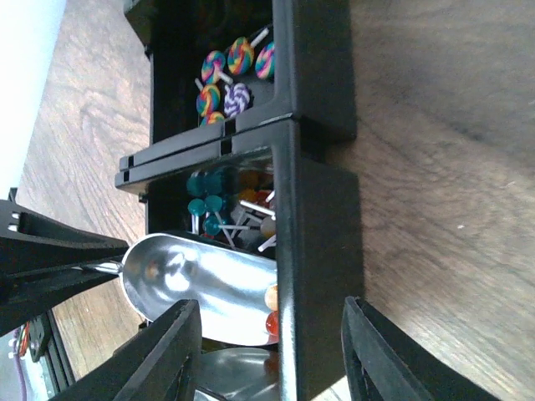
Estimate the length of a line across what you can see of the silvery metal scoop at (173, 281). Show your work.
Real span ≈ 10.3 cm
Endpoints: (101, 264), (266, 305)
Apparent span = √((266 − 101)² + (305 − 264)²) = 170 px
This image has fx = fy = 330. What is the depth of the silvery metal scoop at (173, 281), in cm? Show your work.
Distance from the camera = focal length × real span / apparent span = 330 × 10.3 / 170 = 20.0 cm
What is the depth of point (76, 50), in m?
0.510
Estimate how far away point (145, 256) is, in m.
0.199
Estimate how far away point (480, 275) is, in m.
0.146
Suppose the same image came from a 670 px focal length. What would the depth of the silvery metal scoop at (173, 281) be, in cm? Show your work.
Distance from the camera = focal length × real span / apparent span = 670 × 10.3 / 170 = 40.6 cm
